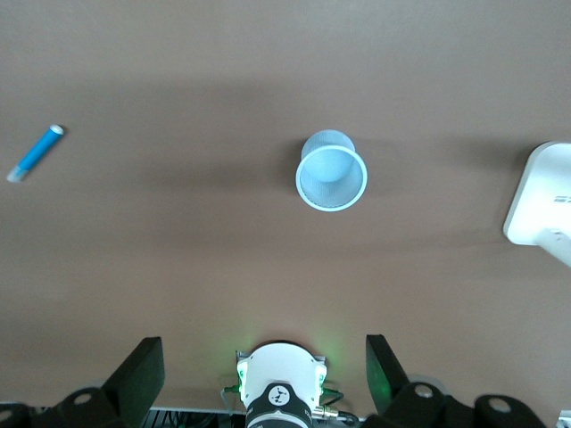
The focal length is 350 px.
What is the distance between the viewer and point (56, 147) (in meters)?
0.53

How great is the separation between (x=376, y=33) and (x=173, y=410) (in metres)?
0.89

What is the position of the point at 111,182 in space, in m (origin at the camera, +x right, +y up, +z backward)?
(-0.283, 0.053, -0.554)

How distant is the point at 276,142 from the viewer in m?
0.51

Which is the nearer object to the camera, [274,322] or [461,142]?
[461,142]

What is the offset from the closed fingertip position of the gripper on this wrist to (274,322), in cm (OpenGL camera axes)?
(-1.5, -15.0, -51.4)

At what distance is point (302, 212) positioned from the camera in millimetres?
565

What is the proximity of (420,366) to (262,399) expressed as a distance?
13.40 inches

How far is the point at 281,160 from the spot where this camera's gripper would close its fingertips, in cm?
38.9

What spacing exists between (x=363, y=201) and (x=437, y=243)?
15.3 cm

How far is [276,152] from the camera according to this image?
520 millimetres

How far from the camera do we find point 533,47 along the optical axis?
0.44 m

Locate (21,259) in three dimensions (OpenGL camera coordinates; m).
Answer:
(-0.492, -0.081, -0.633)

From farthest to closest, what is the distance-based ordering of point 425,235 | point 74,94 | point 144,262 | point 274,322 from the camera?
point 274,322
point 144,262
point 425,235
point 74,94

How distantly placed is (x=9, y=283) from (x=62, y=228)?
0.631 ft

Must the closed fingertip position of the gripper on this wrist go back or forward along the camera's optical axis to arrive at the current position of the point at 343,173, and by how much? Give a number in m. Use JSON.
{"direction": "forward", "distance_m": 0.355}

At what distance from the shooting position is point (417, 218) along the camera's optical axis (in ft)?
1.84

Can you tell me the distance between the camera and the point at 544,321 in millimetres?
648

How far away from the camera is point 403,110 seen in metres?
0.48

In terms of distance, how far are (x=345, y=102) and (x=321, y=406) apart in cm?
60.2

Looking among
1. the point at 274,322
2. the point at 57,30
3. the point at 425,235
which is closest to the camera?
the point at 57,30

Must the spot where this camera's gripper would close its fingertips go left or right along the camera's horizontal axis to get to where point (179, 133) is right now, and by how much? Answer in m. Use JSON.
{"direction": "left", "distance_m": 0.150}

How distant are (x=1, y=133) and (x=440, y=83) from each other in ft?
2.13

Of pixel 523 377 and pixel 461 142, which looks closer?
pixel 461 142

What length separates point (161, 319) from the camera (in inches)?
27.07

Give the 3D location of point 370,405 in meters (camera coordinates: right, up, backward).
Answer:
(0.189, -0.433, -0.781)

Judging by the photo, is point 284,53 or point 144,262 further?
point 144,262
